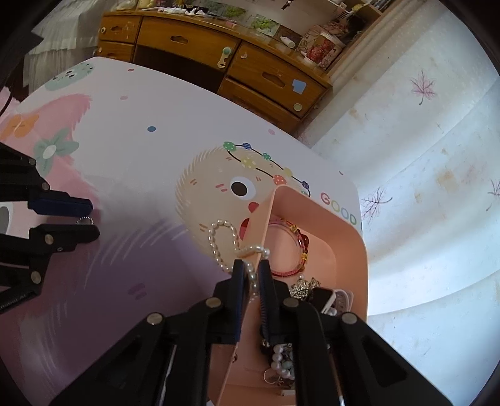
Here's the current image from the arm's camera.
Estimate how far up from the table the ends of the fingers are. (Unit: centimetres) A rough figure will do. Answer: 4
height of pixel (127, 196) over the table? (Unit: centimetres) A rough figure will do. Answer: 0
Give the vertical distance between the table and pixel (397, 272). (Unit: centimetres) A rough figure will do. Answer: 5
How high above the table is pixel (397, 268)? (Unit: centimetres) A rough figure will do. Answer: 5
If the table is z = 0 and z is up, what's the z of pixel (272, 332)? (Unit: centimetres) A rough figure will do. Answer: 9
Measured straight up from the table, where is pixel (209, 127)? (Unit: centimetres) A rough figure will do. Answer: 0
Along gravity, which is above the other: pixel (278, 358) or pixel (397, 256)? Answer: pixel (397, 256)
